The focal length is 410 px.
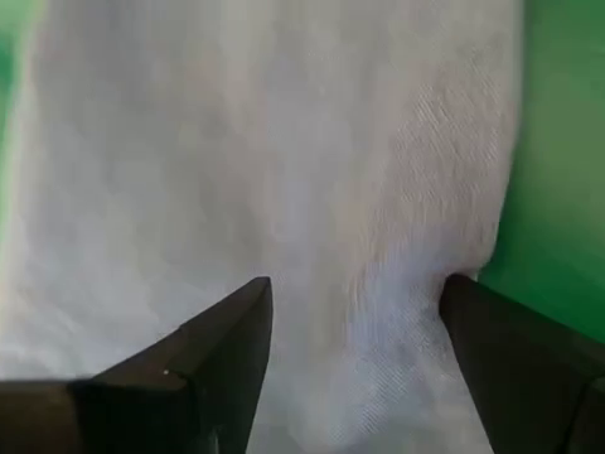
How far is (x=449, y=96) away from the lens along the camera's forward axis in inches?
4.03

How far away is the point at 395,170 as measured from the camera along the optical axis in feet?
0.353

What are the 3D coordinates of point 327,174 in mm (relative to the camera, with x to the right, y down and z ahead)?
(7, -15, 119)

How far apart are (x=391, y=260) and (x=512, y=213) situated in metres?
0.032

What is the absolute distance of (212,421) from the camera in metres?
0.062

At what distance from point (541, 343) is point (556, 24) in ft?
0.252

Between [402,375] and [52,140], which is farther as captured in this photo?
[52,140]

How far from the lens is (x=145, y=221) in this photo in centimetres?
15.0

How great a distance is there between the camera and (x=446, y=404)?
0.342 feet

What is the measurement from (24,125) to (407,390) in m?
0.174

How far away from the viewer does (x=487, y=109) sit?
99 mm

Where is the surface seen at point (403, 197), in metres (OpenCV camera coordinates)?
(0.027, -0.008, 0.107)

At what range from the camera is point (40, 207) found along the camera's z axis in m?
0.166

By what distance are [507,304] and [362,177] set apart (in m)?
0.051

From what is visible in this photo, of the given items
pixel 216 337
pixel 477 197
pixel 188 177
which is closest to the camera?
pixel 216 337

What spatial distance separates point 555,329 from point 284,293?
3.01 inches

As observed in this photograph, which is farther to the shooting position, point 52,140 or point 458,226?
point 52,140

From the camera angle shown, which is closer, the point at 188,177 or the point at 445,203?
the point at 445,203

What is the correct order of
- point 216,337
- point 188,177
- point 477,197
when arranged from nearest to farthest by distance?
point 216,337 < point 477,197 < point 188,177

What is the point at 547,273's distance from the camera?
0.093m

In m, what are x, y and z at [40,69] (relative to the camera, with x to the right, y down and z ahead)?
(-0.102, -0.062, 0.163)

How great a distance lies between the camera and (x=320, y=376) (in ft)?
0.391

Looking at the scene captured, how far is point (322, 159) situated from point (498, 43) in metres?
0.055
